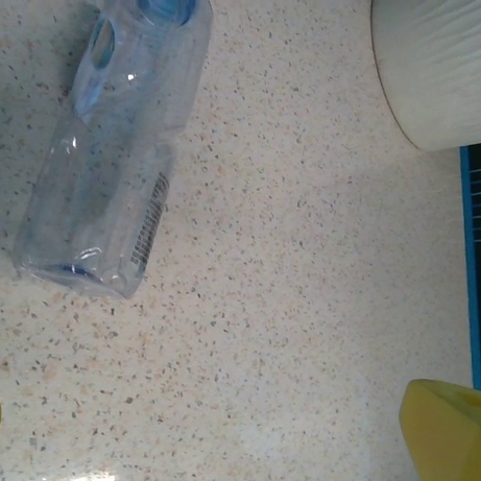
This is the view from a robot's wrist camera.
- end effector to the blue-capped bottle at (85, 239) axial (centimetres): 7.0
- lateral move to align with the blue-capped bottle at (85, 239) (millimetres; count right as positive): -43
